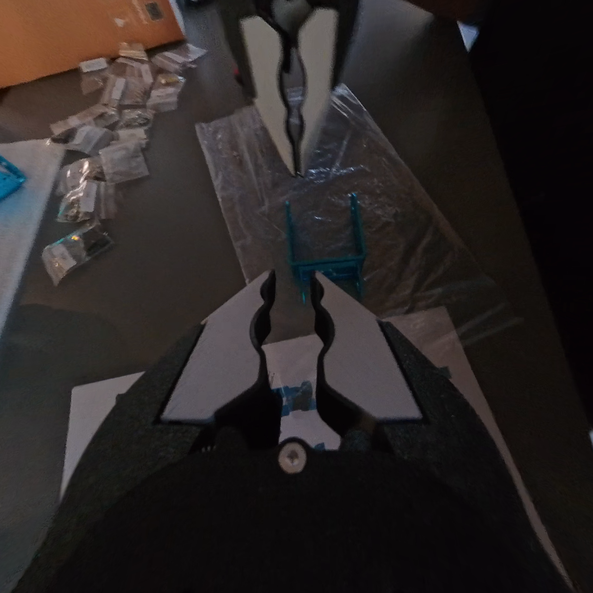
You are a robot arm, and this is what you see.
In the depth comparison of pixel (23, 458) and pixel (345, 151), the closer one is pixel (23, 458).
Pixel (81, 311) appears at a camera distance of 21.0 centimeters.
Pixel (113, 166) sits 25.9 centimeters from the camera.
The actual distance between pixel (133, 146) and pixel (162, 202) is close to 8.7 centimeters.
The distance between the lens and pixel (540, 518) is 14.2 centimeters.
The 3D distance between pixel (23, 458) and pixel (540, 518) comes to 33.2 centimeters.
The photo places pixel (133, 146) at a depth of 26.9 centimeters.
